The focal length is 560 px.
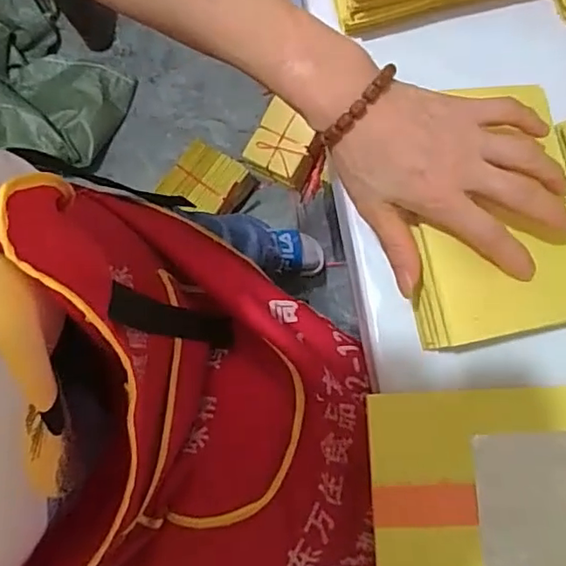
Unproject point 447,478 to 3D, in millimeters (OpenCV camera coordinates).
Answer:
(112, 128, 383)

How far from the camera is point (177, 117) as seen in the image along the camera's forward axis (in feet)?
4.581

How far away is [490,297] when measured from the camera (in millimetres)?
336

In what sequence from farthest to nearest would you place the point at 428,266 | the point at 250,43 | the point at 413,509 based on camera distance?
1. the point at 413,509
2. the point at 428,266
3. the point at 250,43

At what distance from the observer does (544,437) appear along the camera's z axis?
0.379 metres

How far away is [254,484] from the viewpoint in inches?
19.00

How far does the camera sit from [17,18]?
1.352m

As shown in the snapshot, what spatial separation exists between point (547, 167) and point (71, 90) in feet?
4.228

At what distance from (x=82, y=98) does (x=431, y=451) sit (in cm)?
124.4

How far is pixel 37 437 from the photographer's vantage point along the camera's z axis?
0.232 m

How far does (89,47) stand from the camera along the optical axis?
1.437m

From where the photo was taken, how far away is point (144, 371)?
0.425 meters

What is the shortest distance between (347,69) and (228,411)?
30.9cm

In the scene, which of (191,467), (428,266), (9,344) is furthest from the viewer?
(191,467)

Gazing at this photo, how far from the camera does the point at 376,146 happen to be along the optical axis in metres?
0.300

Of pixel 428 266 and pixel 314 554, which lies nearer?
pixel 428 266

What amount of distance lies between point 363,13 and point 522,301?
0.797ft

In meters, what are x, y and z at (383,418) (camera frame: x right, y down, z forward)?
(0.071, 0.091, 0.393)

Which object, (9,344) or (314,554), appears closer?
(9,344)

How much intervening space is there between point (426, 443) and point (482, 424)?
0.131ft

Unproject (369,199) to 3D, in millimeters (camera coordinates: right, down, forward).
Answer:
(51, -48, 314)

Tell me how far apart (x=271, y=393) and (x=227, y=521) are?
10.6cm

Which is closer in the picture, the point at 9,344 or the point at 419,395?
the point at 9,344
